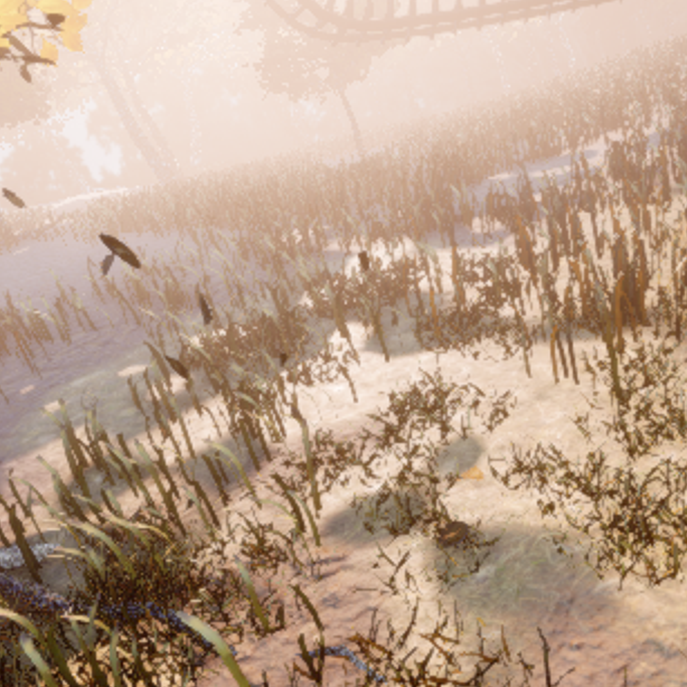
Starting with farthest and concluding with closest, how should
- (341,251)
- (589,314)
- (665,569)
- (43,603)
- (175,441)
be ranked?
1. (341,251)
2. (589,314)
3. (175,441)
4. (43,603)
5. (665,569)

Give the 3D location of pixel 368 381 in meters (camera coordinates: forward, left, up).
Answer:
(11.60, -0.44, -0.67)

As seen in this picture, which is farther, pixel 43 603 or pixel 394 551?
pixel 43 603

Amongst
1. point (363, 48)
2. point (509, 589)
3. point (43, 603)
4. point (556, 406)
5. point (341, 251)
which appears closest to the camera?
point (509, 589)

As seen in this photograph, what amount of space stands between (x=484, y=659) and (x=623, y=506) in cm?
233

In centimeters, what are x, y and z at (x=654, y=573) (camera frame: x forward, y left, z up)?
(544, -258, -190)

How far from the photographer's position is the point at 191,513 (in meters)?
9.10

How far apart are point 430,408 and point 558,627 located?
15.4 ft

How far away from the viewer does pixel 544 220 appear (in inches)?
686

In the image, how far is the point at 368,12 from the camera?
92.8 ft

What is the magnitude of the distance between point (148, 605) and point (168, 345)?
932 centimetres

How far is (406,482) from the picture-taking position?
27.3ft

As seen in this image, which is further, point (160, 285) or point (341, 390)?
point (160, 285)

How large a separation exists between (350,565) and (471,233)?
12.5m

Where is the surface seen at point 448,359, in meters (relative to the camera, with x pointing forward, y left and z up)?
(11.54, -1.74, -0.30)

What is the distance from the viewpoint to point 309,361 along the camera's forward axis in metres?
13.1

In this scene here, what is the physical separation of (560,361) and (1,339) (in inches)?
516

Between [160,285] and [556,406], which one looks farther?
[160,285]

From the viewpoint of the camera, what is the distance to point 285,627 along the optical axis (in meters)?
6.38

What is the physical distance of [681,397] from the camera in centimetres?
773

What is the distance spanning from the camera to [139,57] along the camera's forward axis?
196ft

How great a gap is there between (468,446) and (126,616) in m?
4.31

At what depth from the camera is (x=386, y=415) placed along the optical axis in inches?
398
